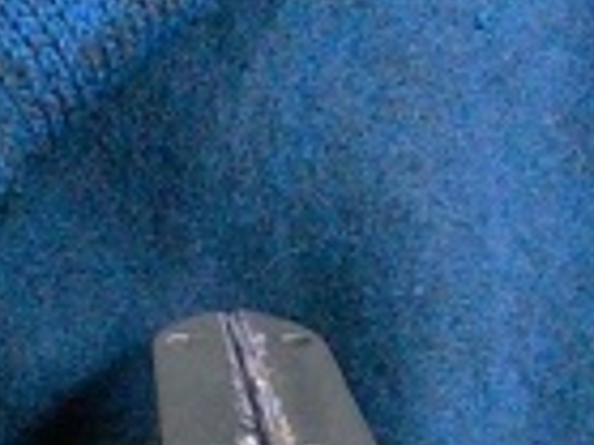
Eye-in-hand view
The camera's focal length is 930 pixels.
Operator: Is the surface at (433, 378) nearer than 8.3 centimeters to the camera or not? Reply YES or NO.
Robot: NO
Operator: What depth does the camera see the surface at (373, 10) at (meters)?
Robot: Its depth is about 0.134 meters.
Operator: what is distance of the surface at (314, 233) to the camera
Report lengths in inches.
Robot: About 4.6 inches.
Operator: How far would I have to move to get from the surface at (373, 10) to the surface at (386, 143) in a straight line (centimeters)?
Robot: 2.2 centimeters or so.
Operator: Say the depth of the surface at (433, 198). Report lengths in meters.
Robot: The depth is 0.124 meters.
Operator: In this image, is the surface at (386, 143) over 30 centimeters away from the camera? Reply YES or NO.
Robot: NO
